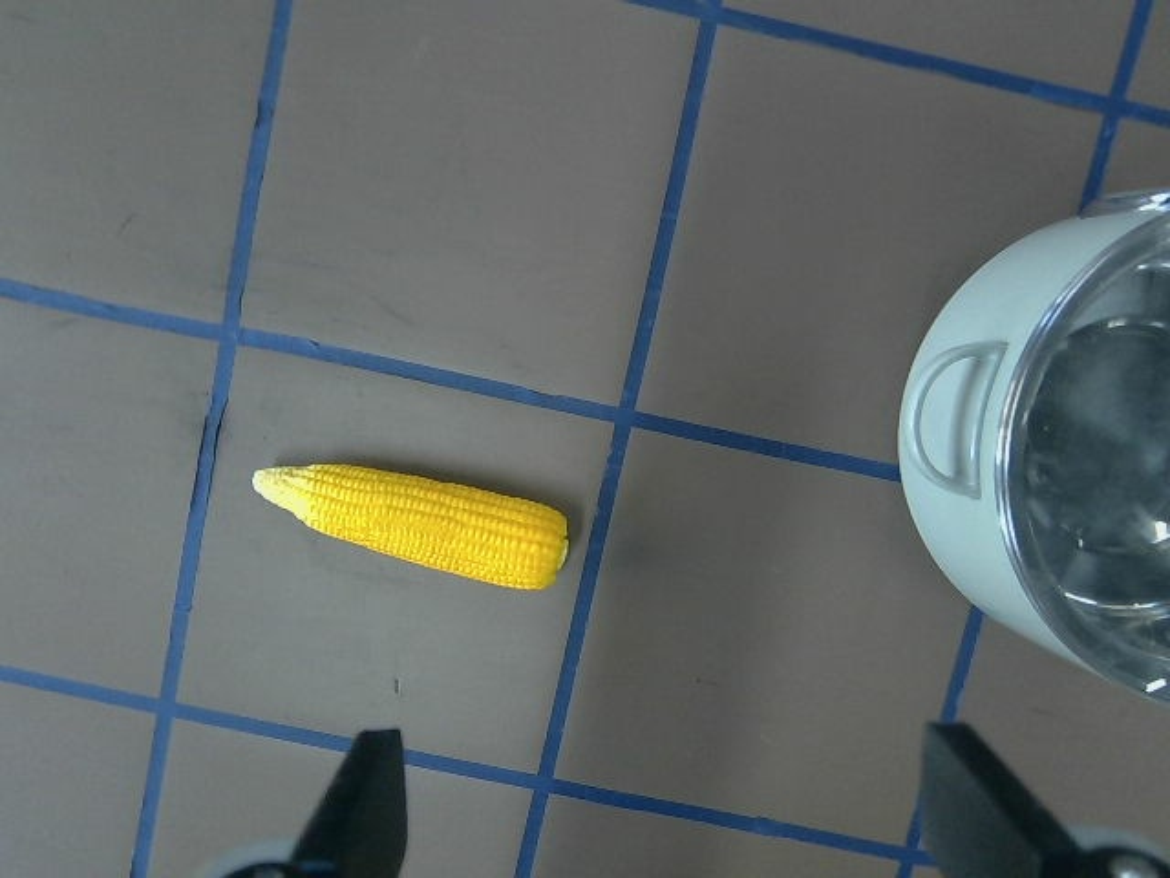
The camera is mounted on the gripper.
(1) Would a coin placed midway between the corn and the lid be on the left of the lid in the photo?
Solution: Yes
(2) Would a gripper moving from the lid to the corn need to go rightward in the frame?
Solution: No
